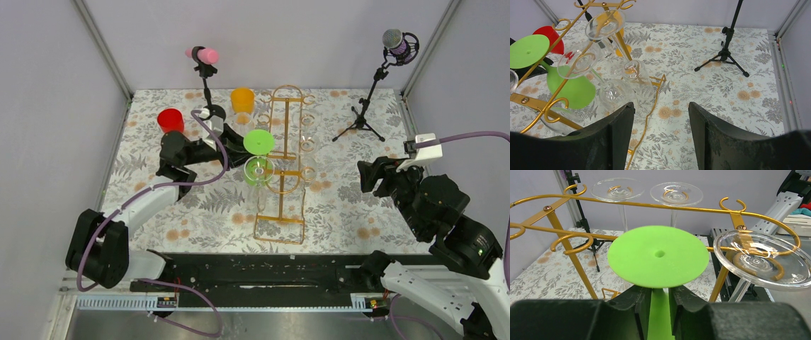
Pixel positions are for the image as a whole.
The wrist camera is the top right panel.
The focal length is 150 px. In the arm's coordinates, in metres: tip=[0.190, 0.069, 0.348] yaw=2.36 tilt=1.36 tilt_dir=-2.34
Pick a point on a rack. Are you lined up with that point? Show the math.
Rack: pixel (538, 102)
Spot straight below the gripper: (671, 147)
Gap right in the picture ≈ -0.168 m
Gap up in the picture ≈ 0.023 m
Picture right, in the arm's axes = (cos(yaw), sin(yaw)) = (cos(2.36), sin(2.36)) = (-0.710, 0.704)
Picture up, in the arm's axes = (-sin(yaw), cos(yaw)) = (-0.704, -0.710)
Move = gap right · picture right + gap up · picture up = -0.168 · (-0.710, 0.704) + 0.023 · (-0.704, -0.710) = (0.103, -0.135) m
New position = tip + move = (0.190, 0.069) + (0.103, -0.135) = (0.293, -0.066) m
Length of the move = √(0.103² + (-0.135)²) = 0.170 m
Lined up (within 0.02 m)? 0.170 ≥ 0.02, so no
